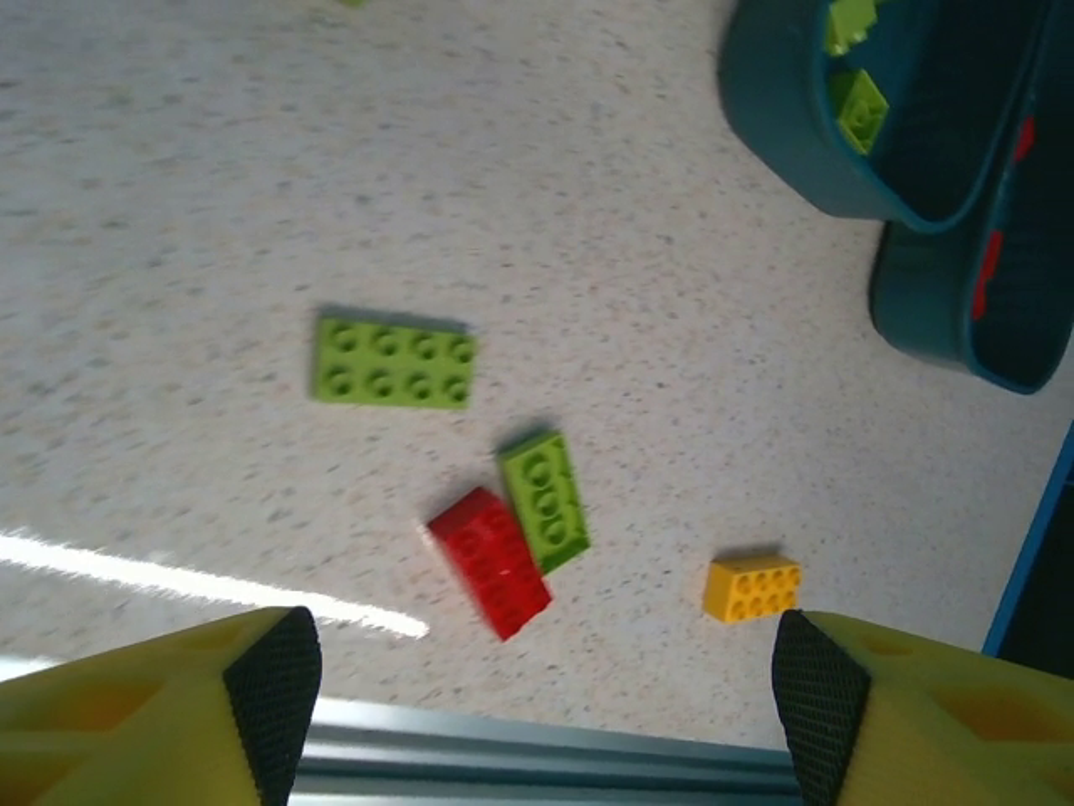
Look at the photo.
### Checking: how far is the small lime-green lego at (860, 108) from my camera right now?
34.9cm.

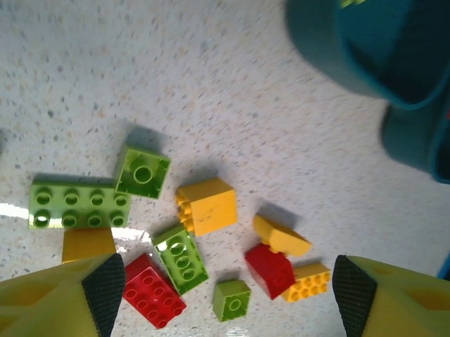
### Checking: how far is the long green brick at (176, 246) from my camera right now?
23.9cm.

